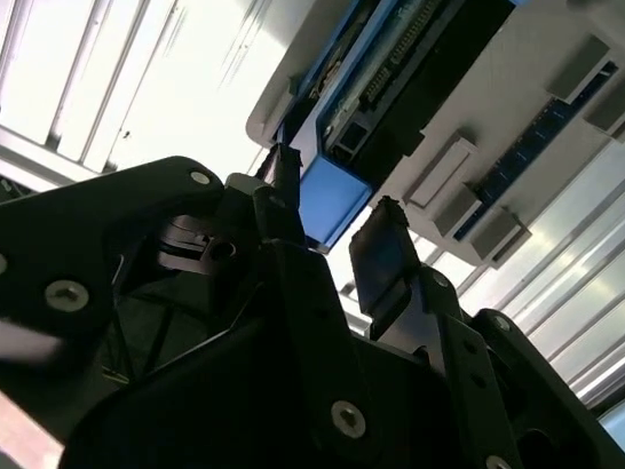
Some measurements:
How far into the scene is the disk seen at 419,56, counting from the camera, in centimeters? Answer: 13.1 centimeters
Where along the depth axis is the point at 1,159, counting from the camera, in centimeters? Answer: 30.0 centimeters
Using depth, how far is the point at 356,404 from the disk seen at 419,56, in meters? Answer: 0.103 meters
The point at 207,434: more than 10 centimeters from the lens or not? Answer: nope
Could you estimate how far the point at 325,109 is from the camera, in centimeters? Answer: 16.4 centimeters
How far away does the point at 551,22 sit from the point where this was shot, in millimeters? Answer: 263 millimeters
